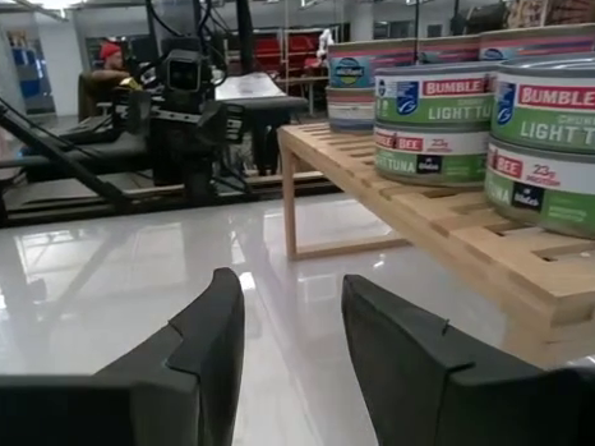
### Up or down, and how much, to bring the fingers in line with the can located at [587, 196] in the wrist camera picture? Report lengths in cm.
up by 0.9

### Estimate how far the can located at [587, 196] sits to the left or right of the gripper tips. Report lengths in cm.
right by 11.3

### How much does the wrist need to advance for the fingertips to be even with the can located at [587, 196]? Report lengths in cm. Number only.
5.1

